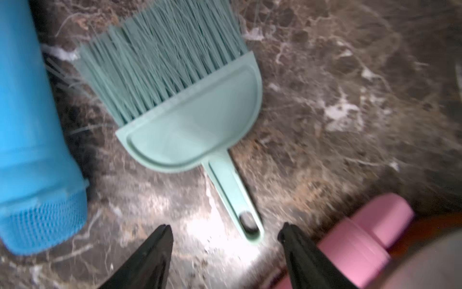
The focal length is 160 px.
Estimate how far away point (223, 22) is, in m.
0.126
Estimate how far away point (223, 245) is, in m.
0.145
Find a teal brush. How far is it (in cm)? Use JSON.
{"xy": [170, 71], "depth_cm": 13.1}
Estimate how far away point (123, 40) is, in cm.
12.9
